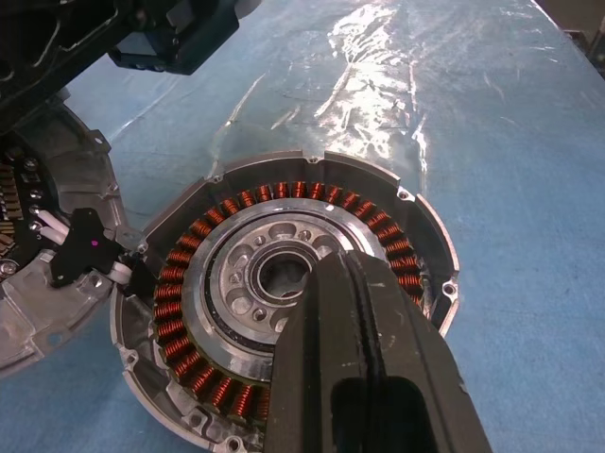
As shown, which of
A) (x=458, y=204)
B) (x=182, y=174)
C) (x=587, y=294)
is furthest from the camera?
(x=182, y=174)

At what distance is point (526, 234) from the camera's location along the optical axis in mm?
146

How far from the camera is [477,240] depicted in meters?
0.145

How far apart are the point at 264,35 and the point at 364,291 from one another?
298 millimetres

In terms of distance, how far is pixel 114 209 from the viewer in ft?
0.368

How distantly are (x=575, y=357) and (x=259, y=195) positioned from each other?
112 millimetres

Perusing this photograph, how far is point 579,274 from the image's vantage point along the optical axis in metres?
0.132

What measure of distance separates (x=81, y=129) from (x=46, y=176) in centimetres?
1.8

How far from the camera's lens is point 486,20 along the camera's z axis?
0.308 m

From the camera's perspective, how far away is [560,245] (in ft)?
0.463

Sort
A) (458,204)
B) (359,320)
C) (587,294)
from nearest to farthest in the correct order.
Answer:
(359,320)
(587,294)
(458,204)

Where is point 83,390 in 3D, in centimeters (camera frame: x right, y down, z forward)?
(-6.9, 5.1, 11.4)

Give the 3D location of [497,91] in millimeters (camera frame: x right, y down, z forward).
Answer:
(117, -84, 223)

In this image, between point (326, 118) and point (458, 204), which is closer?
point (458, 204)

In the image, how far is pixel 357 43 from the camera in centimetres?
29.1

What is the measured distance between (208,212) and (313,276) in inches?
2.08

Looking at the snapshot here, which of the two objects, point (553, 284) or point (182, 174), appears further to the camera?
point (182, 174)

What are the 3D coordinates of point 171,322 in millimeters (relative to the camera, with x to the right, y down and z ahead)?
(-37, 26, 101)

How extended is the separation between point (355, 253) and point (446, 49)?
0.246m

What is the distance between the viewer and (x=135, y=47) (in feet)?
0.342

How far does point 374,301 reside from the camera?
0.070m

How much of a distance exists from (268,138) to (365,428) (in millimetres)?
168

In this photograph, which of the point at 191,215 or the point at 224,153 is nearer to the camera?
the point at 191,215
